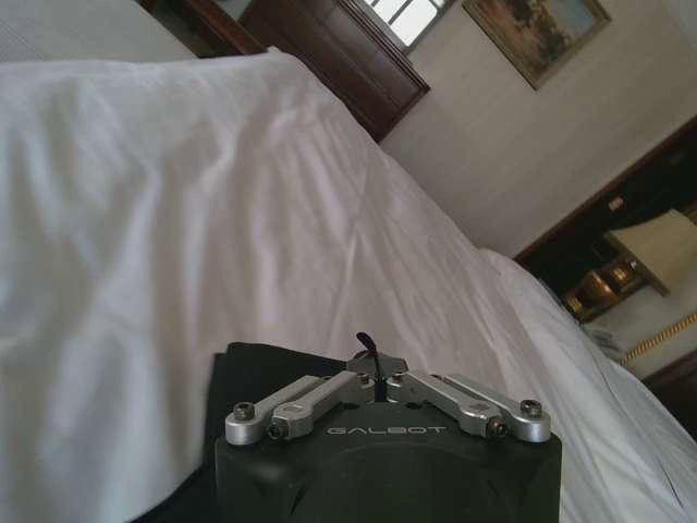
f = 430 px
Is it point <406, 153> or point <160, 136> that's farther from the camera? -> Point <406, 153>.
Point <450, 98> vs point <162, 210>, which is nearer the lens? -> Point <162, 210>.
From where the camera sits, does point <285, 296> lie nearer than point <608, 311>? True or false? -> True.
Point <406, 153> is how far from point <285, 296>? Measure in centimeters. -> Around 314 cm.
Not the pixel distance, the real one: how far is point <450, 98> from point <160, 136>? Measure in centimeters. -> Around 311 cm.
Less than 20 cm from the camera: is that where point <34, 226> is? True or false? -> False.
